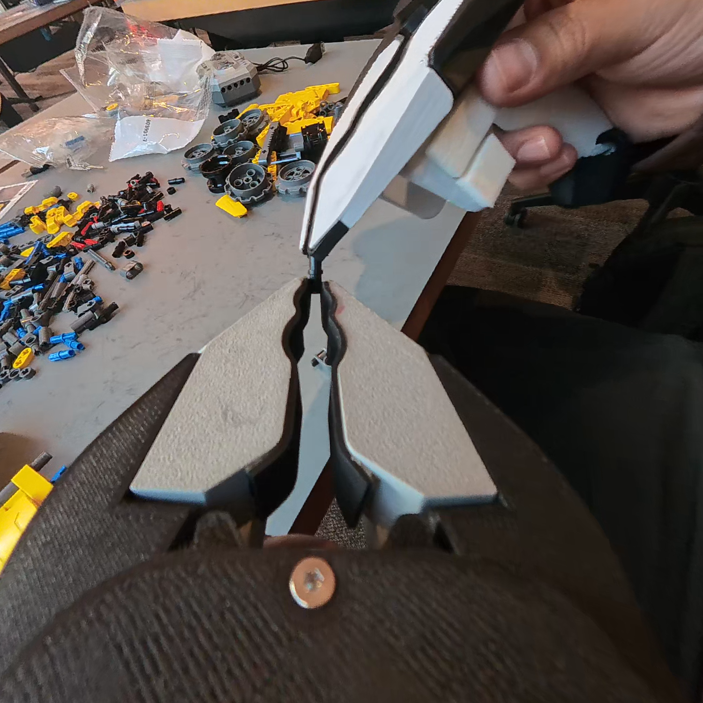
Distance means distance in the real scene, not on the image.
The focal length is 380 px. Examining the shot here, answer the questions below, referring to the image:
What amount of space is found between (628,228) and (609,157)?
1.19 m

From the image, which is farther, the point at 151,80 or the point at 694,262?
the point at 694,262

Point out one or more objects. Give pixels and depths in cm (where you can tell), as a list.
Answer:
- tabletop [208, 273]: 25.3 cm
- crumpled clear bag [139, 73]

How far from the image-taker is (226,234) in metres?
0.28

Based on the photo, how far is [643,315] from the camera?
0.59 m

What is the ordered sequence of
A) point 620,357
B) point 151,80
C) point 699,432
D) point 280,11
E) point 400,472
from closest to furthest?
point 400,472
point 699,432
point 620,357
point 151,80
point 280,11

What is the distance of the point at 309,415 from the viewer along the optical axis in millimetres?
182

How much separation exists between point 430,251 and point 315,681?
21.8 cm

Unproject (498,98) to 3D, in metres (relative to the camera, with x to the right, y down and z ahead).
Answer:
(0.048, -0.084, 0.122)

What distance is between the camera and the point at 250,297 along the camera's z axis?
0.767 feet

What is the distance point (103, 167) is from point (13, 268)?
17.3cm

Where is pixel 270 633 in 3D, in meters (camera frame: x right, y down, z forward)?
(-0.010, 0.034, 0.048)

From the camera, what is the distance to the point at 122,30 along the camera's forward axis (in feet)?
1.24

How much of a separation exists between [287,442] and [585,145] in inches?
7.21

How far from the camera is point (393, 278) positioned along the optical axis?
0.735 feet

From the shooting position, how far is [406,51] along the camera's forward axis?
12.3cm

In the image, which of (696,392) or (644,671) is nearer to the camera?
(644,671)

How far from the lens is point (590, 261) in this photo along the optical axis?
1077 mm
